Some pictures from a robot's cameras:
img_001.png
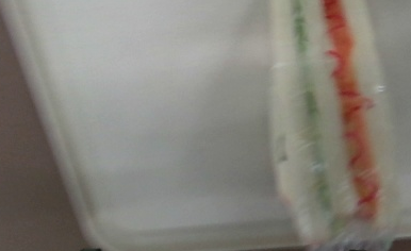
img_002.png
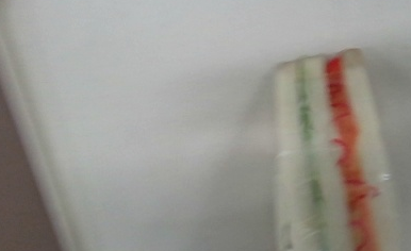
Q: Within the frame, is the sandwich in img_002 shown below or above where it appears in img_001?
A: below
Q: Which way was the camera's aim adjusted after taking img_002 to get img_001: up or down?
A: down
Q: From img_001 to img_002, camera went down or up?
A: up
